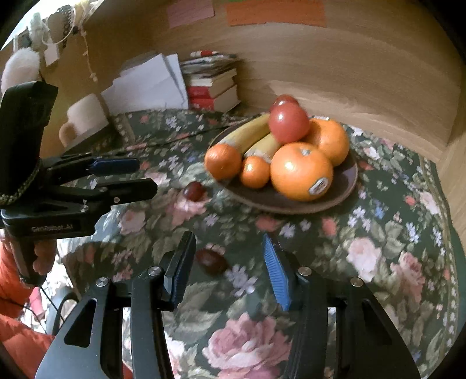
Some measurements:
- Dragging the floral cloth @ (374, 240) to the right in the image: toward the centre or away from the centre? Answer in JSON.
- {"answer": "away from the centre"}
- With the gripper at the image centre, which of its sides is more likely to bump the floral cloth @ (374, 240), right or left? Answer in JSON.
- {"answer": "right"}
